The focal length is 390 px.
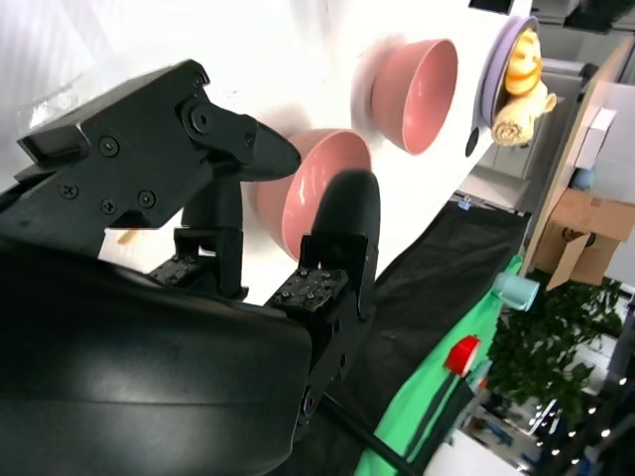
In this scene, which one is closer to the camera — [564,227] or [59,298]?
[59,298]

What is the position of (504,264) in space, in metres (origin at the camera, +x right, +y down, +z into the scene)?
(0.462, 0.059, 0.977)

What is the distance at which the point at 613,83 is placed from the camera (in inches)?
64.41

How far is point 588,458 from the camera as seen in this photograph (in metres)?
4.205

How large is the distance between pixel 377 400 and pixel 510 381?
9.354 ft

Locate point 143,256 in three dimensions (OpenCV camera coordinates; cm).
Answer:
(-12.6, 1.1, 27.8)

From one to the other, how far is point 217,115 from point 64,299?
0.162 ft

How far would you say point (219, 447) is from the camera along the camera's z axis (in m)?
0.070

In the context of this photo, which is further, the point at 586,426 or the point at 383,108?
the point at 586,426

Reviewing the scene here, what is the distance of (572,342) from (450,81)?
11.283ft

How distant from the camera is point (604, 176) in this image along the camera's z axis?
1.763m

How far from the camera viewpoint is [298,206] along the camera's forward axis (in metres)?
0.393

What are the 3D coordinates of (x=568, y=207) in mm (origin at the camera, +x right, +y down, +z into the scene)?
(1097, -147, 1717)

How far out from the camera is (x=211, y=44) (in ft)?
0.848

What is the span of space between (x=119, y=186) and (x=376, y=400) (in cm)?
78.5

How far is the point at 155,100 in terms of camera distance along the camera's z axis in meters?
0.075

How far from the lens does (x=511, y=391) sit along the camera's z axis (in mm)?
3133

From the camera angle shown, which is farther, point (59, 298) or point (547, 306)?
point (547, 306)

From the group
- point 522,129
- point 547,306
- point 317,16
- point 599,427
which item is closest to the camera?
point 317,16

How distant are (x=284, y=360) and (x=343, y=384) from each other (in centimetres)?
77.5

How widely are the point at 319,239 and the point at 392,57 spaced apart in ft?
1.137

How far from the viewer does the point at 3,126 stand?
188 millimetres

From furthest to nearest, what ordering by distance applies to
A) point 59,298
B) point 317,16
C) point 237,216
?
point 317,16 > point 237,216 > point 59,298
